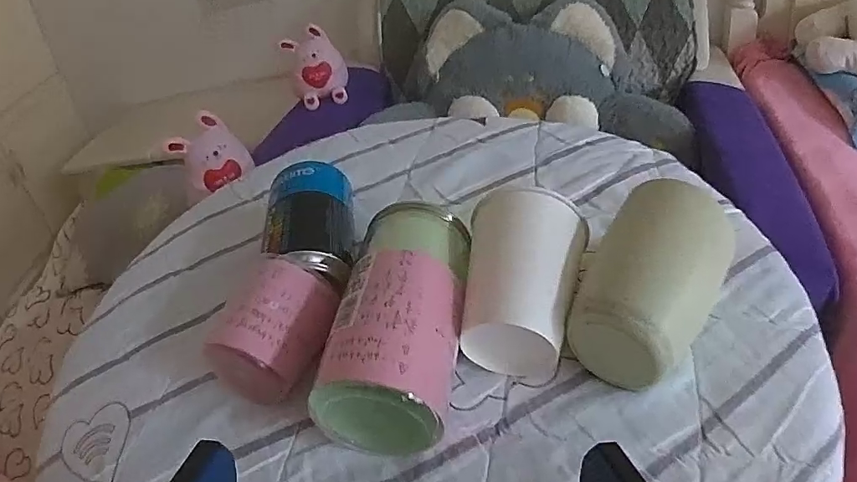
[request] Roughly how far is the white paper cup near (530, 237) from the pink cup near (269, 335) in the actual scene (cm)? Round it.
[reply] My estimate is 15 cm.
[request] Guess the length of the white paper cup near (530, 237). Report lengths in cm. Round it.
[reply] I'd say 11 cm.
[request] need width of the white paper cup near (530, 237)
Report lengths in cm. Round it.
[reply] Around 6 cm across.
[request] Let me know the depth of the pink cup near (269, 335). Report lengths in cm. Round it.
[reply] Depth: 27 cm.
